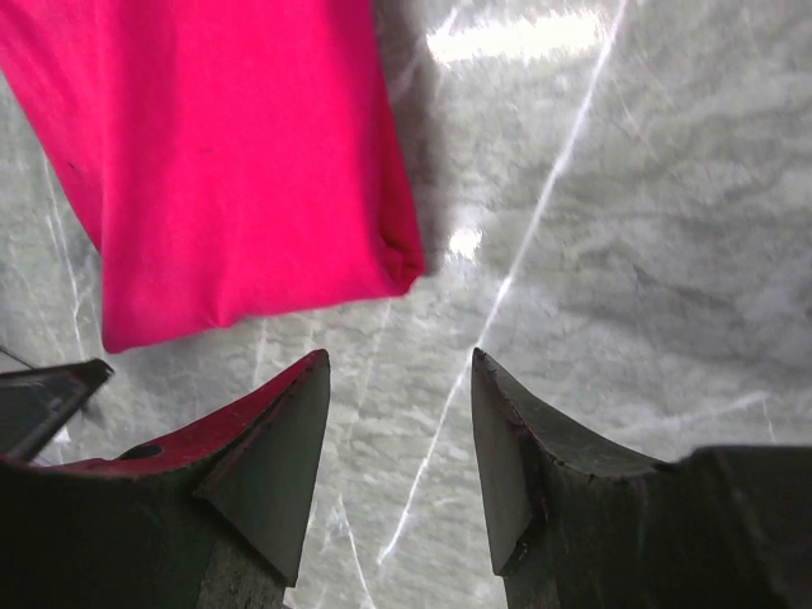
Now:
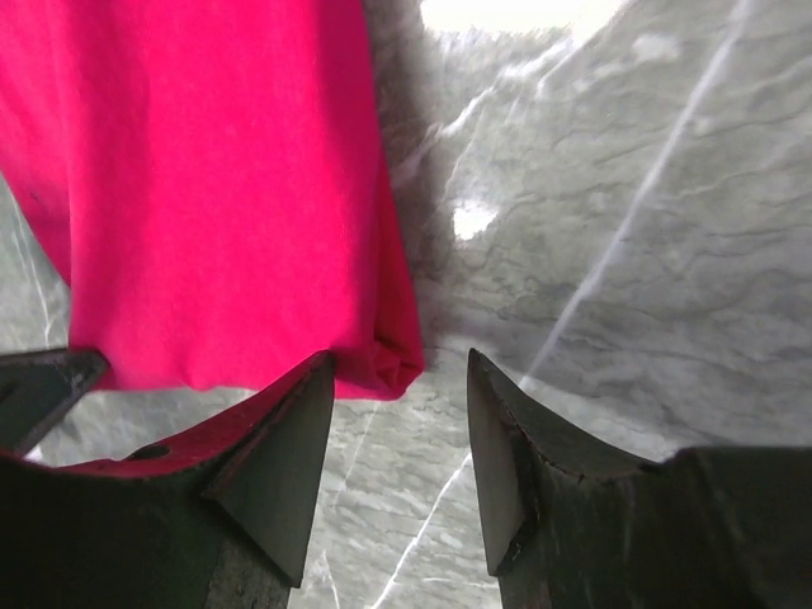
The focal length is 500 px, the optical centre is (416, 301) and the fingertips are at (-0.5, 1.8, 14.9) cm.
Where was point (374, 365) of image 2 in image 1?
[380, 262]
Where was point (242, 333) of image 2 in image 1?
[261, 258]
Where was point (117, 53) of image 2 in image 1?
[149, 6]
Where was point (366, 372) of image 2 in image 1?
[373, 272]
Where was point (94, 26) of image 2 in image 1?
out of view
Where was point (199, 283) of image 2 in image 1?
[221, 215]
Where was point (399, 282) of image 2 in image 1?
[398, 188]
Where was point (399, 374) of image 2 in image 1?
[402, 271]
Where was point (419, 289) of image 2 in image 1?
[417, 195]
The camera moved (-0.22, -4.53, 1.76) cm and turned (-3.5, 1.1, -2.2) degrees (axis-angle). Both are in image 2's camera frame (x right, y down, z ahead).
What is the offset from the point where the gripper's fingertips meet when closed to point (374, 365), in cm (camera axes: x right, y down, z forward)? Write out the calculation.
In image 1: (380, 262)
Lens distortion: small
With the camera's turn undone = (380, 262) rotated by (3.5, -1.1, 2.2) degrees = (372, 229)
Parallax in y = 229 - 365 = -136 px
Pixels from centre = 229 - 301 = -72 px
Depth = (focal length × move down - pixels from centre × move ahead) / parallax = (500 × (-4.53) - (-72) × 1.76) / (-136) = (-2265 - (-126.72)) / (-136) = -2138.28 / (-136) = 15.7 cm
Right of the camera = (x - centre x) × depth / focal length = (374 - 416) × 15.7 / 500 = -1.3 cm
Down from the camera = (y - centre y) × depth / focal length = (365 - 301) × 15.7 / 500 = 2.0 cm
From the fingertips = (right, down, depth) - fingertips = (-1.3, 2.0, 15.7) - (-0.5, 1.8, 14.9) = (-0.8, 0.2, 0.8) cm
Would the fingertips close on that exact spot? yes
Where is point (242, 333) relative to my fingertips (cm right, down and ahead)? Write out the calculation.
In image 1: (261, 258)
Lens distortion: small
With the camera's turn undone = (261, 258) rotated by (3.5, -1.1, 2.2) degrees = (252, 220)
Parallax in y = 220 - 333 = -113 px
Pixels from centre = 220 - 301 = -81 px
Depth = (focal length × move down - pixels from centre × move ahead) / parallax = (500 × (-4.53) - (-81) × 1.76) / (-113) = (-2265 - (-142.56)) / (-113) = -2122.44 / (-113) = 18.8 cm
Right of the camera = (x - centre x) × depth / focal length = (242 - 416) × 18.8 / 500 = -6.5 cm
Down from the camera = (y - centre y) × depth / focal length = (333 - 301) × 18.8 / 500 = 1.2 cm
From the fingertips = (right, down, depth) - fingertips = (-6.5, 1.2, 18.8) - (-0.5, 1.8, 14.9) = (-6.0, -0.6, 3.9) cm
Would the fingertips close on that exact spot? no
